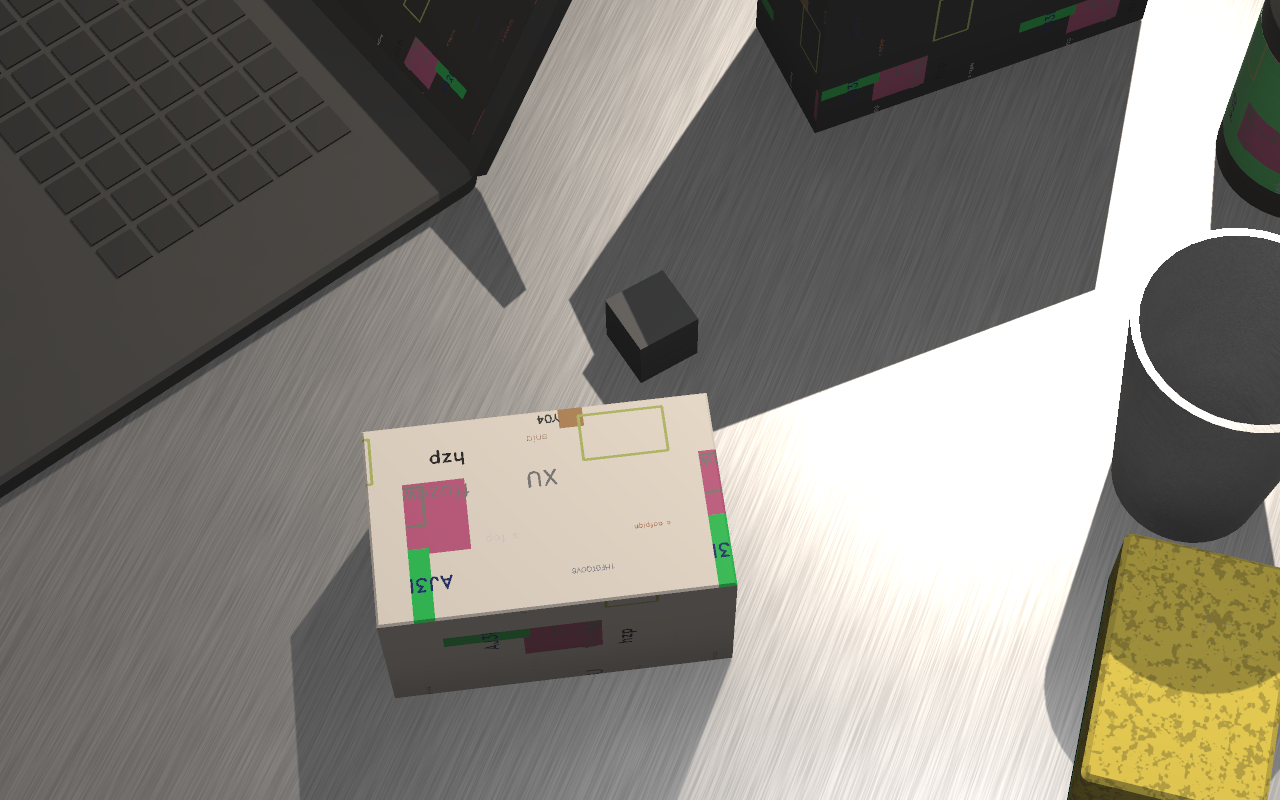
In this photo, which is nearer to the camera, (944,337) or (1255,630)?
(1255,630)

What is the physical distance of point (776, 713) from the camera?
0.841 meters

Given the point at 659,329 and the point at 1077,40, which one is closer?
the point at 659,329

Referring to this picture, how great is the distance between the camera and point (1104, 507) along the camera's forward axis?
87.9cm

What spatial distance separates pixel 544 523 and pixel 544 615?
0.032 metres

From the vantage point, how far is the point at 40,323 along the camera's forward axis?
0.907 metres

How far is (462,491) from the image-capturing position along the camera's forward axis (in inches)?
31.97

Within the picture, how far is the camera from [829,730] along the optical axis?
0.837m

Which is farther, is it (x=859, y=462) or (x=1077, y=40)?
(x=1077, y=40)

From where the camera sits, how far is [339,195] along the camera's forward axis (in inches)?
36.80

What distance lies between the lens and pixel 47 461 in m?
0.885

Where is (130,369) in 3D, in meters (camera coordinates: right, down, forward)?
(-0.194, -0.012, 0.897)

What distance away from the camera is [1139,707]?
0.802 m

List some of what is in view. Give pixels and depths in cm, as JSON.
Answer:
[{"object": "box", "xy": [549, 545], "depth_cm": 80.2}, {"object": "cup", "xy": [1214, 366], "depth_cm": 86.9}]

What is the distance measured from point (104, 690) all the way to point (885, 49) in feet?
1.271

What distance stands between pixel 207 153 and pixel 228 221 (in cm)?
3.4

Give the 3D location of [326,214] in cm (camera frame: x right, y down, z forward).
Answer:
(-12.4, -7.3, 93.0)

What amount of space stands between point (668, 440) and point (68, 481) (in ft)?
0.773
